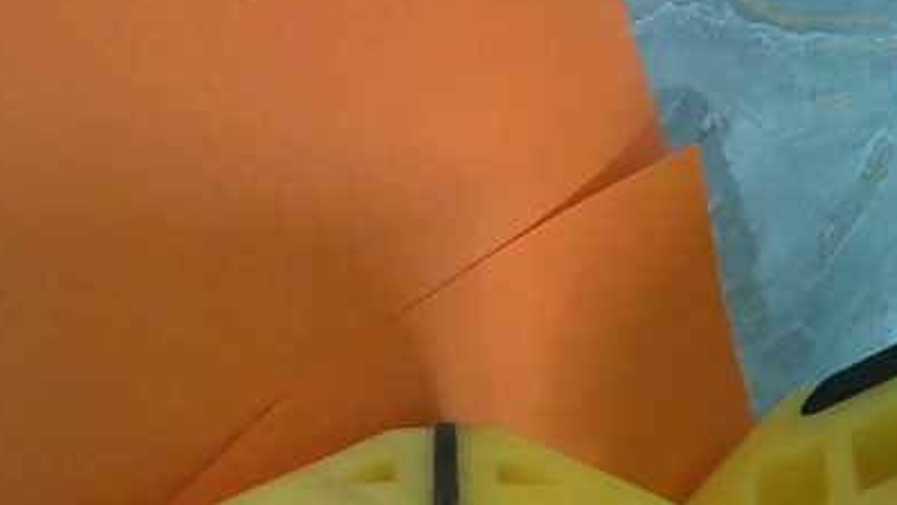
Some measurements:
Question: how far to strafe and how far to raise or lower to aim at the paper @ (149, 12)
Answer in inches.
Answer: Left: 1.0 inches; up: 1.9 inches.

Question: At what distance from the camera does the paper @ (149, 12) appear (inches)?
Answer: 3.0 inches.

